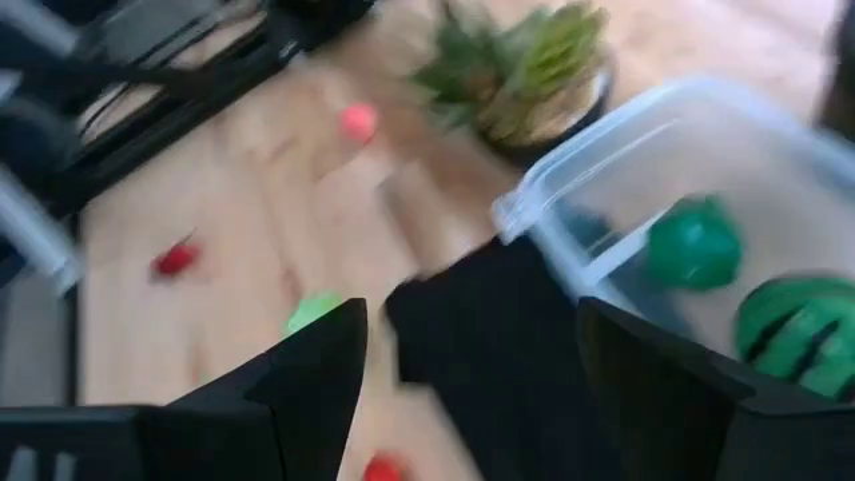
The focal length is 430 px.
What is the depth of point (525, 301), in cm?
27.0
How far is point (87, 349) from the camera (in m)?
0.402
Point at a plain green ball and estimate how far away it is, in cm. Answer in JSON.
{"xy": [695, 247], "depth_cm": 22.7}
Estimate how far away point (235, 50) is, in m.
0.512
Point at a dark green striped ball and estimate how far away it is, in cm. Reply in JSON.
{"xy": [800, 325], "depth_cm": 17.9}
